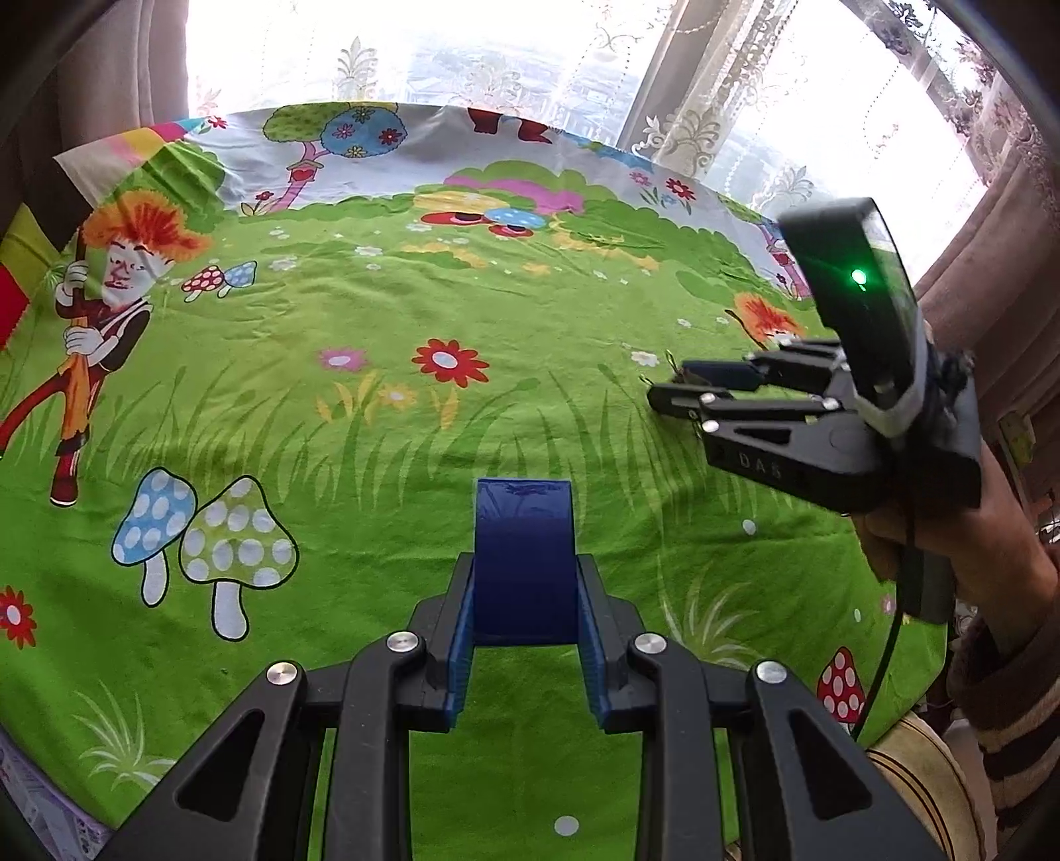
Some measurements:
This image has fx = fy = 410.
the dark blue block at (524, 521) aperture needed: 1.1 inches
Distance (the dark blue block at (524, 521), the green cartoon-print cloth at (318, 318)): 7.1 inches
the dark blue block at (524, 521) end-to-end length: 1.8 inches
